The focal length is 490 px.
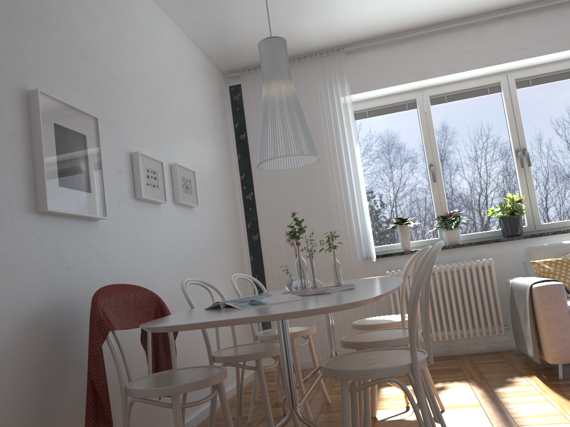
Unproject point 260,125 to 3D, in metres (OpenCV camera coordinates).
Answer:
(-0.11, -0.44, 2.26)

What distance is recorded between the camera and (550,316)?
3.06 meters

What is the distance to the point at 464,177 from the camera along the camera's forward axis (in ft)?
15.0

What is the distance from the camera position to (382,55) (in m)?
4.58

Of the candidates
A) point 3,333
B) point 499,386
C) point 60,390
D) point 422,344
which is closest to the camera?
point 3,333

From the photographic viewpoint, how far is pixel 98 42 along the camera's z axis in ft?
8.85

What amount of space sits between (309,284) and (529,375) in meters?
1.86

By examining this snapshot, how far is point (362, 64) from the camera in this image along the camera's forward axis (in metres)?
4.61

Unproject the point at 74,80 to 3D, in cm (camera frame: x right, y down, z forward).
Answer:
(-103, -70, 242)

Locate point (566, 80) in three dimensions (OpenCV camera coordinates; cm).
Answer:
(253, -127, 444)

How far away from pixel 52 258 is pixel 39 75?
82 cm

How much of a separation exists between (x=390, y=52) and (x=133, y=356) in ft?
11.5

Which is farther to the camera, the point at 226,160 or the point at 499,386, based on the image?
the point at 226,160

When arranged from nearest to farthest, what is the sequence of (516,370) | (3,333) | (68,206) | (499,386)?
1. (3,333)
2. (68,206)
3. (499,386)
4. (516,370)

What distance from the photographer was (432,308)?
4.31m

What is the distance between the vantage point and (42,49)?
2.22 meters

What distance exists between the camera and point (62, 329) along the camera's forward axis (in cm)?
207

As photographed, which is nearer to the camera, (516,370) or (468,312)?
(516,370)

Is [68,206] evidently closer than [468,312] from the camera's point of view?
Yes

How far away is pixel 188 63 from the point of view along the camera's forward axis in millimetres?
3981

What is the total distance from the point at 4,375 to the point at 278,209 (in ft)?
10.1

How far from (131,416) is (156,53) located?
2335mm

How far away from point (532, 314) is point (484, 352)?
42.8 inches
